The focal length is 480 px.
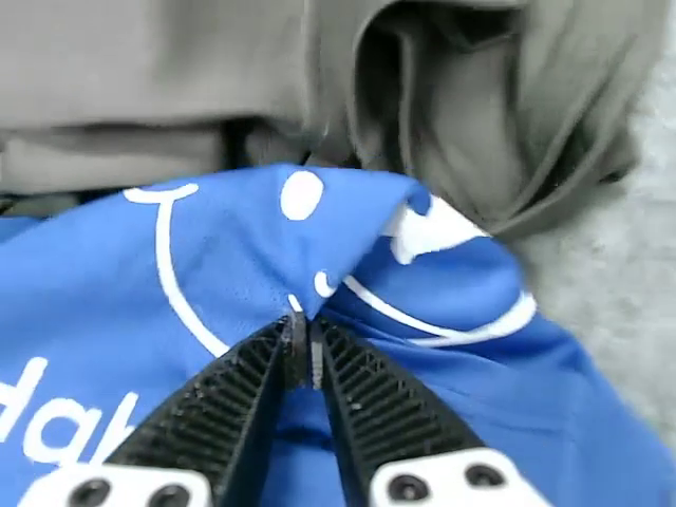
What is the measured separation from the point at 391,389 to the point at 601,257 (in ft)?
0.28

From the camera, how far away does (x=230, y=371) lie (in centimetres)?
10.4

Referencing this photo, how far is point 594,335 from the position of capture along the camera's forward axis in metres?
0.14

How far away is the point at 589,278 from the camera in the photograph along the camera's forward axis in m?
0.14

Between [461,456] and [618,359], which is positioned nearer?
[461,456]

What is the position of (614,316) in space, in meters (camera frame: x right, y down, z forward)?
(0.084, 0.019, 0.141)

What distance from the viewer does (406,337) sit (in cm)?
12.7

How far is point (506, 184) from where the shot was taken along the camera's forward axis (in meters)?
0.14

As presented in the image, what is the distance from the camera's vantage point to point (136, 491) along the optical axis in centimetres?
7.2

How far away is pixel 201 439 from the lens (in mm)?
86

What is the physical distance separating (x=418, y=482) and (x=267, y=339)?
53 mm

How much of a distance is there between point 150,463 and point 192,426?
10mm

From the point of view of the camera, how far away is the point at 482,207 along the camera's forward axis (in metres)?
0.14

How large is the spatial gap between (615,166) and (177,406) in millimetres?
136

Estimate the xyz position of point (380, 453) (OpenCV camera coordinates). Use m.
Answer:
(0.010, 0.036, 0.084)

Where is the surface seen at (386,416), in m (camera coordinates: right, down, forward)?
(0.012, 0.032, 0.091)

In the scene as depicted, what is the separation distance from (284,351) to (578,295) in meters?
0.09

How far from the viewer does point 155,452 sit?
0.08 metres

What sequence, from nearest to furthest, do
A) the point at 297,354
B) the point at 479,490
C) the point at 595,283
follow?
the point at 479,490 → the point at 297,354 → the point at 595,283

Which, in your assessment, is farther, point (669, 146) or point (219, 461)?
point (669, 146)

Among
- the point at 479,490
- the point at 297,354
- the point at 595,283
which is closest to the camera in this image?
the point at 479,490
